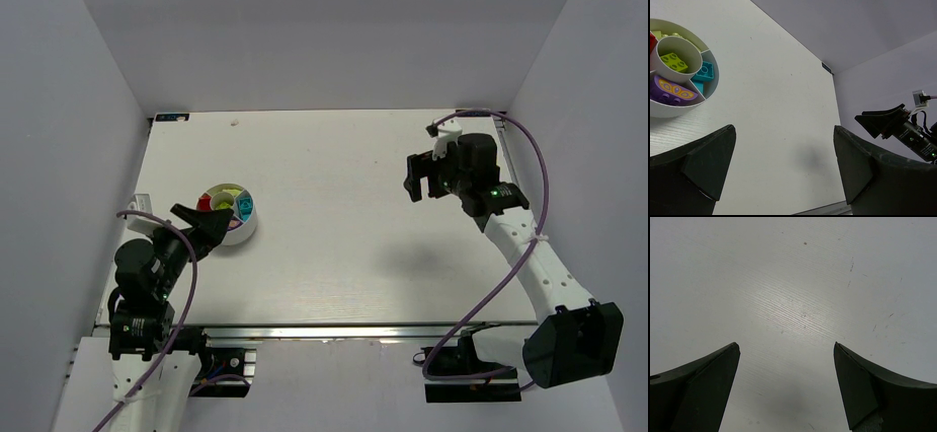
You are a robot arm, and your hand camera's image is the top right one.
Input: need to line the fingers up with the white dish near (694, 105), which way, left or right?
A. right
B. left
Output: B
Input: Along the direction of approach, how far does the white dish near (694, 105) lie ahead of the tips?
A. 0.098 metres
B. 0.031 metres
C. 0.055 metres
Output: A
